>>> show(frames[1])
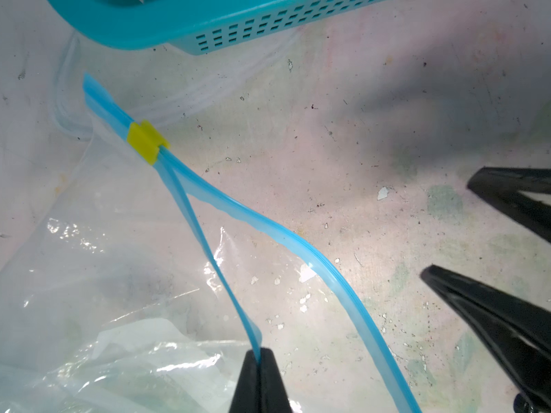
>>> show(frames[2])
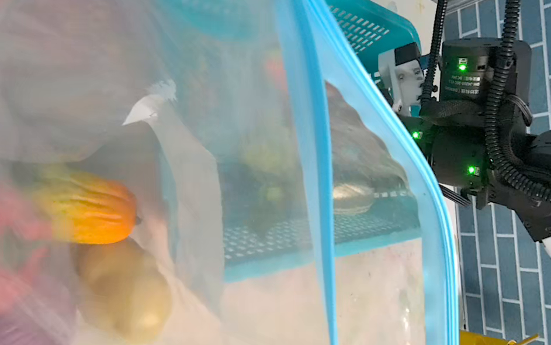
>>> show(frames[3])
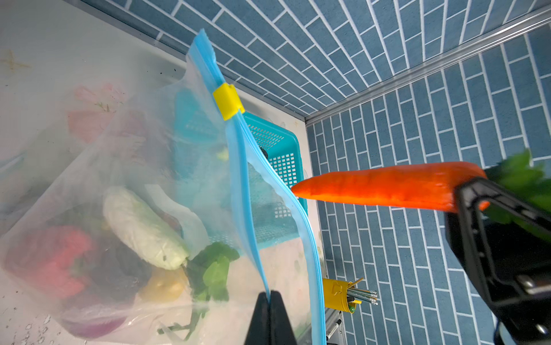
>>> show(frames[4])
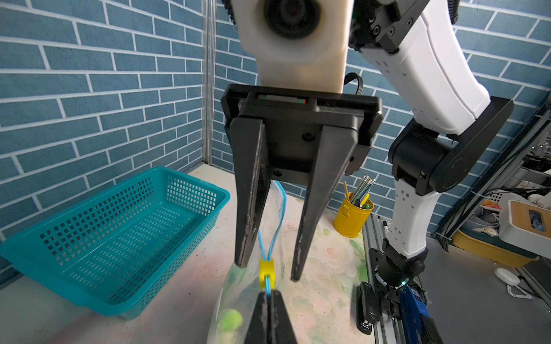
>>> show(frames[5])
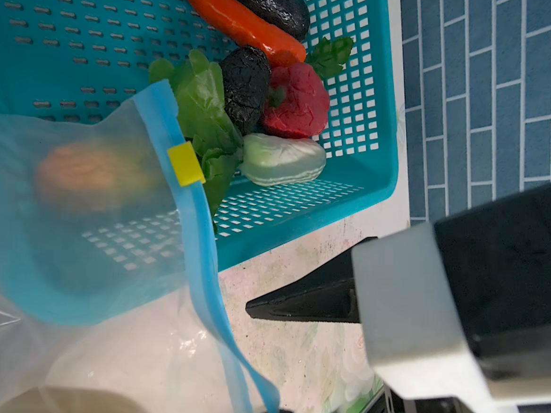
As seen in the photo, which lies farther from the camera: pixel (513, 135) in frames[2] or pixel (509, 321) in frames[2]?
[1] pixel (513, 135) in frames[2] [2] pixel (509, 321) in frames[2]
[2]
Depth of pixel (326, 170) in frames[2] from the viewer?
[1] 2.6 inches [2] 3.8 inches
[2]
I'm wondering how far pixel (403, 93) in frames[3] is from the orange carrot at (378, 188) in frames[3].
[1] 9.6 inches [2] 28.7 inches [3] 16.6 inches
[2]
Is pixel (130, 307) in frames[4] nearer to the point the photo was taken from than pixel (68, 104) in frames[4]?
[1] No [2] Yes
[2]
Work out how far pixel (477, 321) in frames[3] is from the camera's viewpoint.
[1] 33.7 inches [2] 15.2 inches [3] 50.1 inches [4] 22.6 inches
[4]
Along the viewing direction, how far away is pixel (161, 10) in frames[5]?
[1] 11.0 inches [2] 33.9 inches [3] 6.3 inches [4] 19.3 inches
[1]
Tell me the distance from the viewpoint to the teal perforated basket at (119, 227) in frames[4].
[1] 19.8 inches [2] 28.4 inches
[1]
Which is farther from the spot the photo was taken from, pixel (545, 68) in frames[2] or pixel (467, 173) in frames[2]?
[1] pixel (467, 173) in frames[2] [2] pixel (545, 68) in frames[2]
[2]
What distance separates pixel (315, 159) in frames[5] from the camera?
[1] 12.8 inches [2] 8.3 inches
[1]
